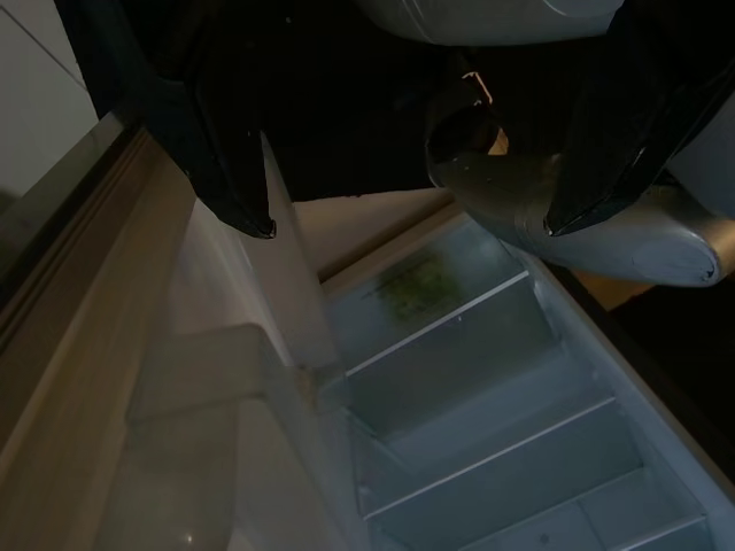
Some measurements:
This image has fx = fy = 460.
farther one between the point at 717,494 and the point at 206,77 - The point at 717,494.
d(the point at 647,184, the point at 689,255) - 258 millimetres.
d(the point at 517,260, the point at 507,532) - 417 millimetres.
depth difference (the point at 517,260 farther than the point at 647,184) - 672 millimetres.
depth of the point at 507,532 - 640 millimetres.
